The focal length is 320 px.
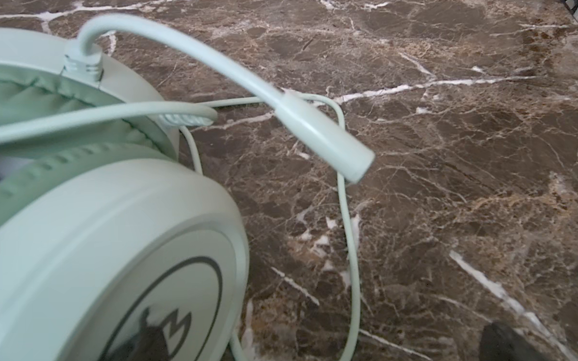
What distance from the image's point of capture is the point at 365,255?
0.174 m

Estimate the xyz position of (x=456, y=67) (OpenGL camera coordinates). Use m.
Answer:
(0.139, 0.088, -0.247)

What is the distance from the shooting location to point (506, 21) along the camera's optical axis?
0.277 metres

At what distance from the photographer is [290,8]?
11.91 inches

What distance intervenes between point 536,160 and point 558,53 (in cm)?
12.8

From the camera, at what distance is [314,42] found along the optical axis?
27.3 centimetres

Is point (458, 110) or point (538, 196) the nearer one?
point (538, 196)

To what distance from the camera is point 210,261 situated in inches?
4.44

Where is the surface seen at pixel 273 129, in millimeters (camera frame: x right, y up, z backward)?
(-9, 33, -225)

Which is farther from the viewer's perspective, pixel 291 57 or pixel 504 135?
pixel 291 57

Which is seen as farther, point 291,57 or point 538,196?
point 291,57

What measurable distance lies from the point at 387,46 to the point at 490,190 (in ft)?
0.472

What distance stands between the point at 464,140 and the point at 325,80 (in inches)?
4.32

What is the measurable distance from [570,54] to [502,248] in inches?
8.00

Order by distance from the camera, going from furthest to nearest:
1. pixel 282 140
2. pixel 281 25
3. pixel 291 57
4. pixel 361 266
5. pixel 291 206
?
1. pixel 281 25
2. pixel 291 57
3. pixel 282 140
4. pixel 291 206
5. pixel 361 266

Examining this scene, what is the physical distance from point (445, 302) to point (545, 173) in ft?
0.363

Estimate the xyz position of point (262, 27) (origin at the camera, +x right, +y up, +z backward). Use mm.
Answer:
(-22, 130, -288)

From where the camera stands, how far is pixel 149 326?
0.316ft

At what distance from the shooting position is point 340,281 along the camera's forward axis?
0.168 m

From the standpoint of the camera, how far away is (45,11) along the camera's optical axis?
314mm

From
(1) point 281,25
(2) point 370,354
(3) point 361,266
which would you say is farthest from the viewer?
(1) point 281,25

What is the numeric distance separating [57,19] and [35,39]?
0.776 feet

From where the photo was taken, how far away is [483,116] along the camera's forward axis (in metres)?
0.218
